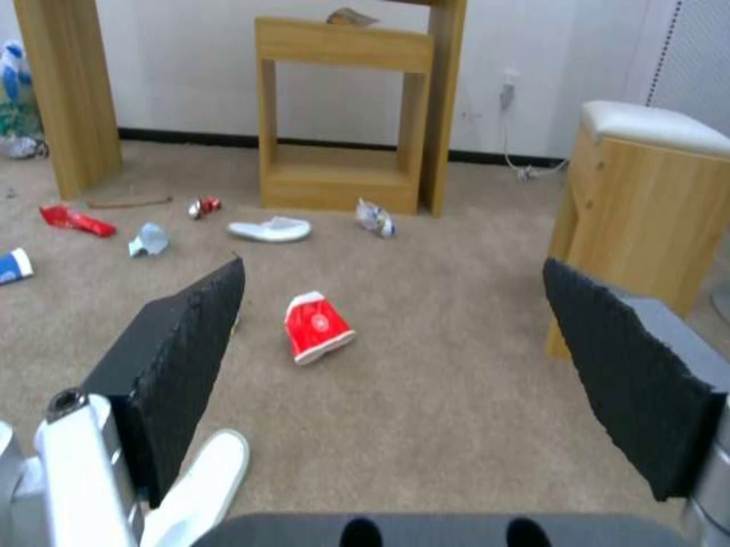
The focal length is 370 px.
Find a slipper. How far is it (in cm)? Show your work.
Location: (277, 230)
Edges: (227, 229), (310, 229)
Size in pixels = 310 − 227 = 83 px
Physical size ≈ 25.8 cm
Depth = focal length × physical size / size in pixels = 370 × 25.8 / 83 = 115.0 cm
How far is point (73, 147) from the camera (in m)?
1.271
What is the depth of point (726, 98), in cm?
134.9
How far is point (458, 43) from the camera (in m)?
1.202
